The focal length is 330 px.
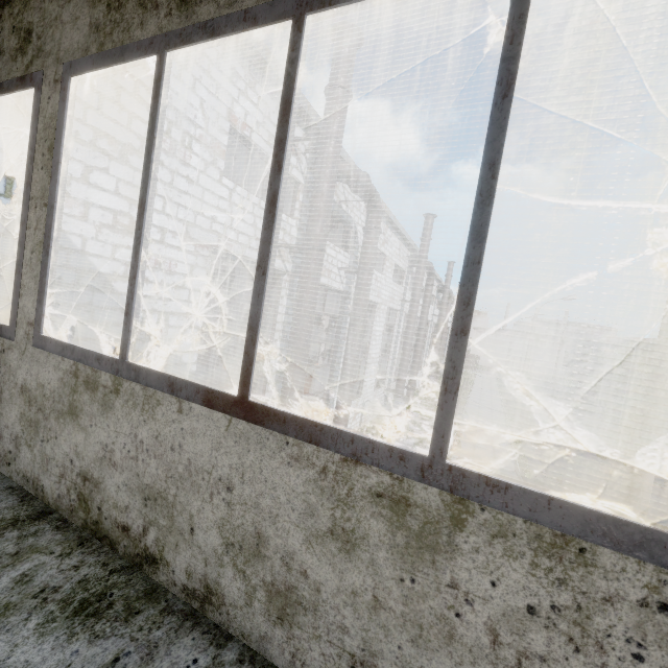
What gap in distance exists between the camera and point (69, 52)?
5.80 feet

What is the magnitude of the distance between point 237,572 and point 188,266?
626cm

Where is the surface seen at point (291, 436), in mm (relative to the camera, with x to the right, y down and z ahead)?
(-147, 357, 1161)

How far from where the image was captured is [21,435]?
6.26 feet

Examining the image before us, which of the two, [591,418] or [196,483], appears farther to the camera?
[591,418]

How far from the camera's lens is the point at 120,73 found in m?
4.91

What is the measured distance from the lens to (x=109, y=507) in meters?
1.57

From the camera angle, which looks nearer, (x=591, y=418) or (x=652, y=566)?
(x=652, y=566)

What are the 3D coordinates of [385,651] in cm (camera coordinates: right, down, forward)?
(16, 96, 101)

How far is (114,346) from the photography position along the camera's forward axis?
550cm

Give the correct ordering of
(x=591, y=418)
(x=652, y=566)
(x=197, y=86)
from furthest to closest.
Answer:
(x=591, y=418), (x=197, y=86), (x=652, y=566)

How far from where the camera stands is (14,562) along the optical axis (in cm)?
141

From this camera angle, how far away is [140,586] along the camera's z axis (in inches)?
54.9

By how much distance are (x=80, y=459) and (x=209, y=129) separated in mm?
6712

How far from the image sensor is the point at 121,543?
1527mm

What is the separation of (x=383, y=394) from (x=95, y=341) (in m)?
18.4

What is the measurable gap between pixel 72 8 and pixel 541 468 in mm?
20939

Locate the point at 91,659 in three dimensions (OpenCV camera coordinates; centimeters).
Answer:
(-80, 107, 110)

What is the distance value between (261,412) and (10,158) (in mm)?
5162

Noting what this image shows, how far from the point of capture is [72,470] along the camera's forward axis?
1.70 meters

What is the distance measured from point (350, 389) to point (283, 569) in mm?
11392

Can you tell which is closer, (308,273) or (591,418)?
(308,273)

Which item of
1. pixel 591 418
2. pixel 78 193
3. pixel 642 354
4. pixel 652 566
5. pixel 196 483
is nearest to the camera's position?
pixel 652 566
